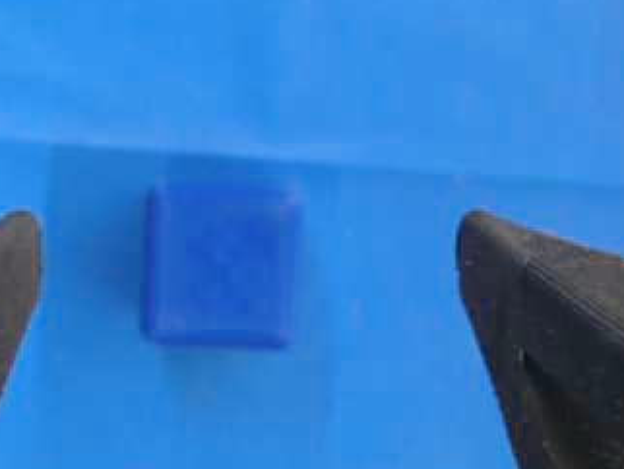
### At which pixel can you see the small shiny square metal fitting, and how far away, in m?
Not visible

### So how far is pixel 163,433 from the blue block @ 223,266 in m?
0.063

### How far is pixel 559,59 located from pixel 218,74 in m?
0.094

